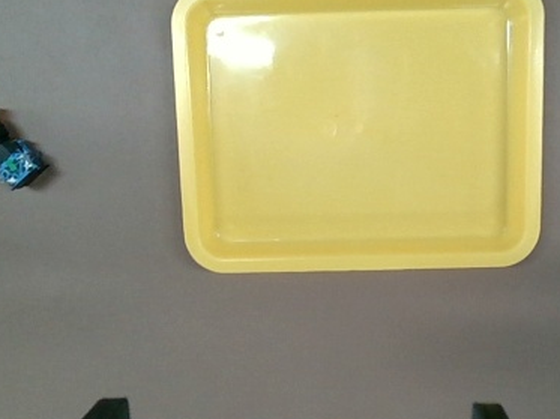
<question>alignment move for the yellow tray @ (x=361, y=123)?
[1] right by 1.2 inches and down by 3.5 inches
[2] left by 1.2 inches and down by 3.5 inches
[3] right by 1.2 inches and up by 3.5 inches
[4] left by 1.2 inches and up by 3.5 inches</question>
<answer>[3] right by 1.2 inches and up by 3.5 inches</answer>
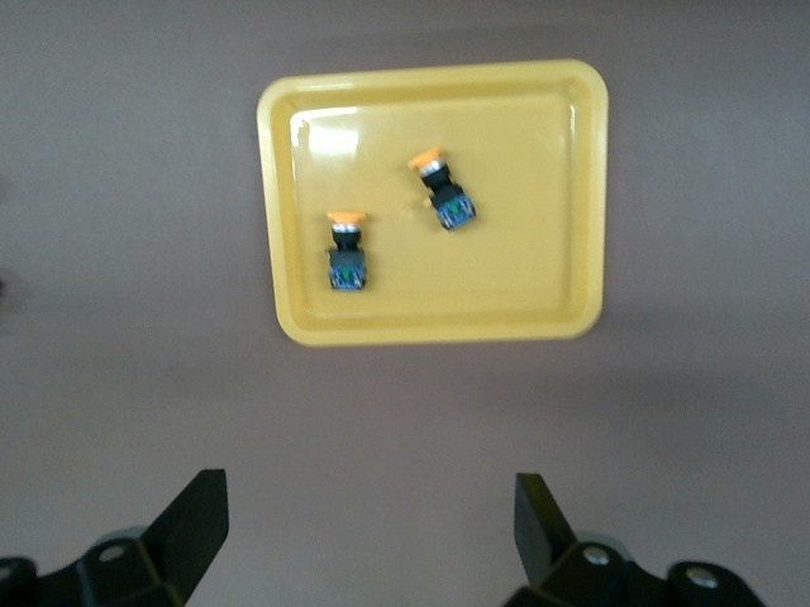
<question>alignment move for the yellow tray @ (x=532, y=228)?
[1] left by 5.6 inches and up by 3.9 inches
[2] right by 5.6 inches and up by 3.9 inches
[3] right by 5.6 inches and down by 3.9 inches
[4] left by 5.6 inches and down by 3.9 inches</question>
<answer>[2] right by 5.6 inches and up by 3.9 inches</answer>
